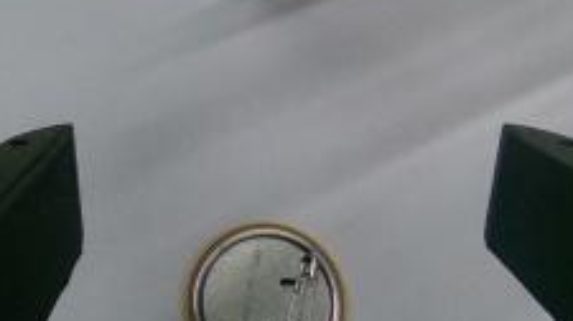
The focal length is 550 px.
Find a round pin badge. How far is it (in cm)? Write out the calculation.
Position in the image: (266, 306)
Opposite edges: (189, 306), (342, 306)
Size in pixels = 342 - 189 = 153 px
Physical size ≈ 4.2 cm
Distance from the camera = focal length · physical size / size in pixels = 550 · 4.2 / 153 = 15.1 cm
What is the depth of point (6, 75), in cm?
17.7
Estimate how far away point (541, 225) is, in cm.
9.1
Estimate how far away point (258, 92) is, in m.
0.181
